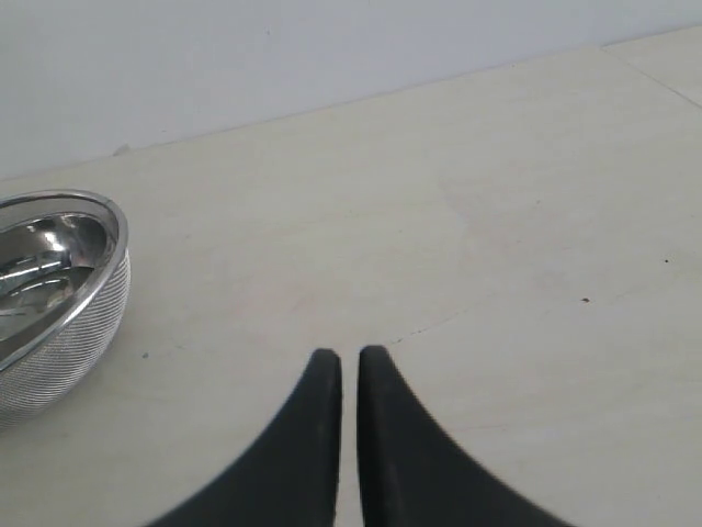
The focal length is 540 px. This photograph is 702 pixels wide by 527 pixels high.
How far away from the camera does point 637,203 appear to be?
406 mm

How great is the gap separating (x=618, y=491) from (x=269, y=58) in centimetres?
52.8

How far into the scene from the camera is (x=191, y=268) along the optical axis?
0.446 metres

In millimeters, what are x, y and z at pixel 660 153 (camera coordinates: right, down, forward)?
(258, -74, 453)

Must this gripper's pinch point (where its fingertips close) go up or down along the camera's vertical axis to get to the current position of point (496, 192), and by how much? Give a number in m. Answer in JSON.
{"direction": "up", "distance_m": 0.073}

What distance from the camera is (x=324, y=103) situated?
656mm

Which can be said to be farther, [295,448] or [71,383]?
[71,383]

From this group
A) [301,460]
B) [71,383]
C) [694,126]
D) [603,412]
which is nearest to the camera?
[301,460]

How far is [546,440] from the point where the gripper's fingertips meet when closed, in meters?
0.192

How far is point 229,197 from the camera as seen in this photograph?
0.532 meters

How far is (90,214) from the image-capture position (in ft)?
1.304

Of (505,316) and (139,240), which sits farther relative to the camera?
(139,240)

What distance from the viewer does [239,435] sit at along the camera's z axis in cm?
30.7

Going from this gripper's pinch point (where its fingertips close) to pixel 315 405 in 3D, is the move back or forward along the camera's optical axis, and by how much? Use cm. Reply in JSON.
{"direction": "back", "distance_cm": 3.0}

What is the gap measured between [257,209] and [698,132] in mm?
392

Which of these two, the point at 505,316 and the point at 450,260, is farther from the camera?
the point at 450,260

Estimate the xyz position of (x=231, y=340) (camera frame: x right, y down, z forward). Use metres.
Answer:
(-0.080, 0.067, 0.369)

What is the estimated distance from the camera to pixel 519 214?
42.1cm

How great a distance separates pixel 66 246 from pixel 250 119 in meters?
0.305

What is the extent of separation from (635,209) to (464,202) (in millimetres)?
125

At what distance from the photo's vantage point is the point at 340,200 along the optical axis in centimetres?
48.8

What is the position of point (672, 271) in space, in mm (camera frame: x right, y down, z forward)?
(205, 19, 345)

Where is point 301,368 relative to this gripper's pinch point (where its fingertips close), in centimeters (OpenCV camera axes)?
(-3.0, 4.7, 21.8)

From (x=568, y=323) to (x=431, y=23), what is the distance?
16.15 inches

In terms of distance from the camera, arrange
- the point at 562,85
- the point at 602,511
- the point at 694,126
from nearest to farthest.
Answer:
the point at 602,511, the point at 694,126, the point at 562,85

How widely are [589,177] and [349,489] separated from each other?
31.5 cm

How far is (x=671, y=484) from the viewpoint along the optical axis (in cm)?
24.3
